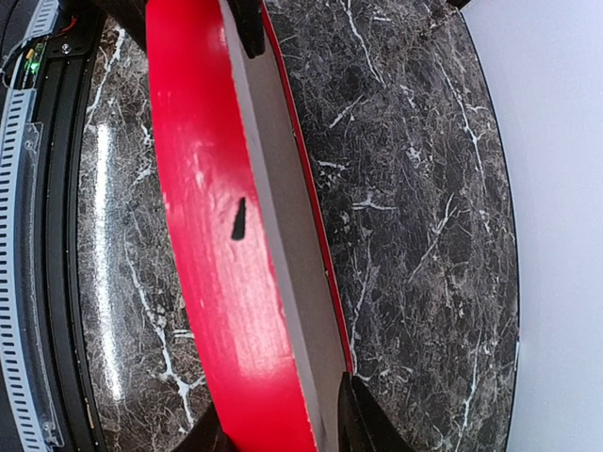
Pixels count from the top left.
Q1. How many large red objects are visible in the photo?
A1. One

Q2. Find out if pixel (317, 36) is farther than 80 cm from the camera
A2. No.

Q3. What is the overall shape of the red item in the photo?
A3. Long and rectangular

Q4. What's the length of the vector from pixel (387, 144) to the rail located at (208, 245)? Roughly is fine.
A4. Roughly 43 cm.

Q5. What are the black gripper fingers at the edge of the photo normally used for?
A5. Grasping and holding objects

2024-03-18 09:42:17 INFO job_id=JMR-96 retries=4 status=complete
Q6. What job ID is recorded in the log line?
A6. JMR-96

